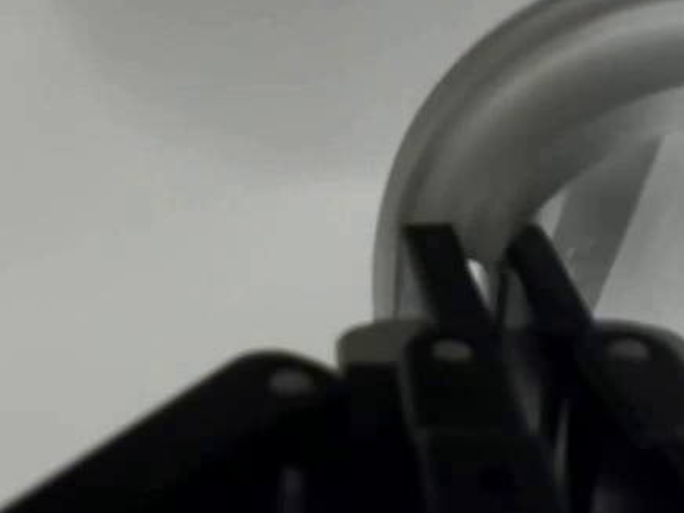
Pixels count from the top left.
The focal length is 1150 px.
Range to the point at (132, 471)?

Close to 10.6 cm.

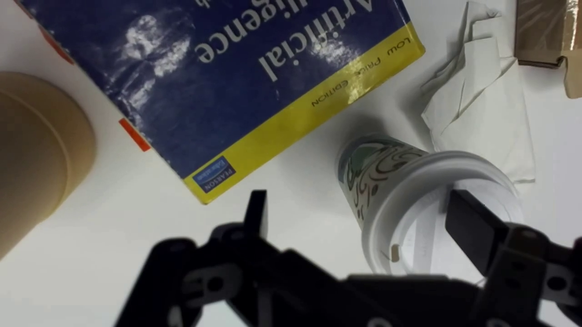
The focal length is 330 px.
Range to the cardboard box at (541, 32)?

Close to 25.8 cm.

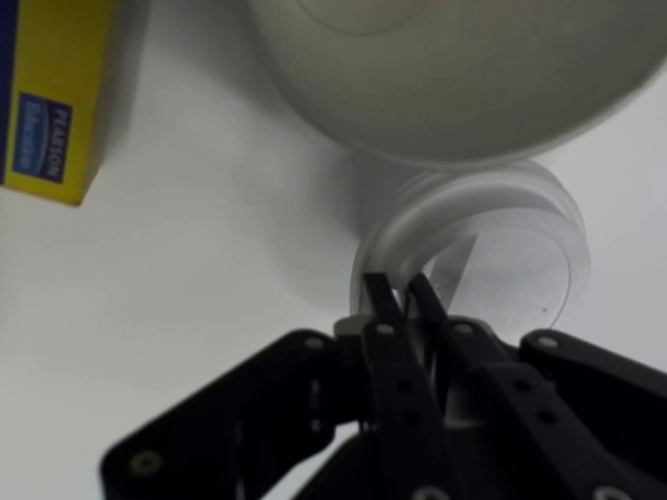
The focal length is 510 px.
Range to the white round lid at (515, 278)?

Close to 17.5 cm.

